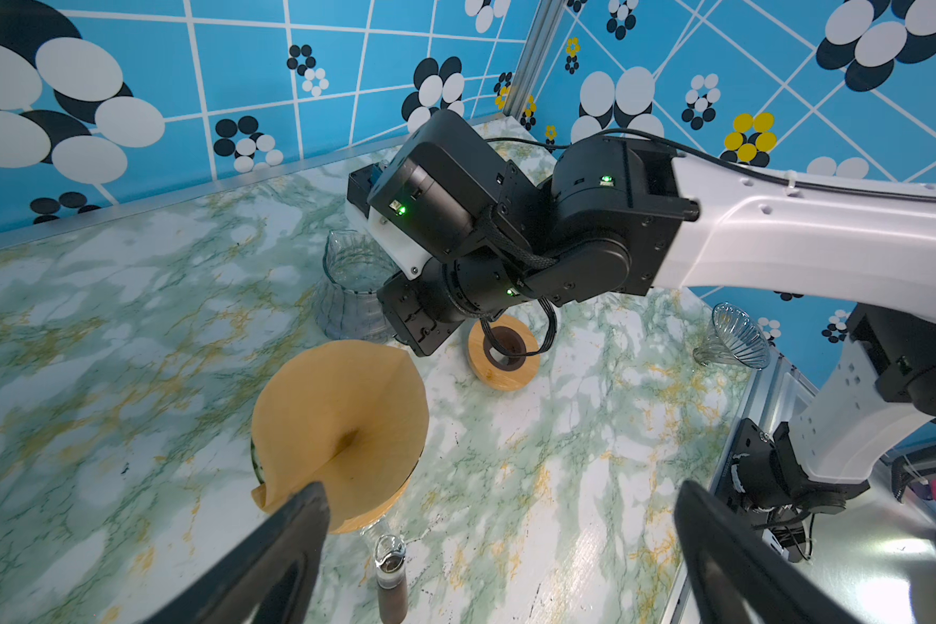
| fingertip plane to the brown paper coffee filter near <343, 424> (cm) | 12.9 |
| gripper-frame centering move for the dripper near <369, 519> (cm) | 6.7 to the left; 9.7 down |
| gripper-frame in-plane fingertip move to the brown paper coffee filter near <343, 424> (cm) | 10.9 to the left; 10.4 down |
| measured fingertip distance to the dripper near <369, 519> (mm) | 131 |
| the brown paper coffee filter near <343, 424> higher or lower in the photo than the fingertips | higher |
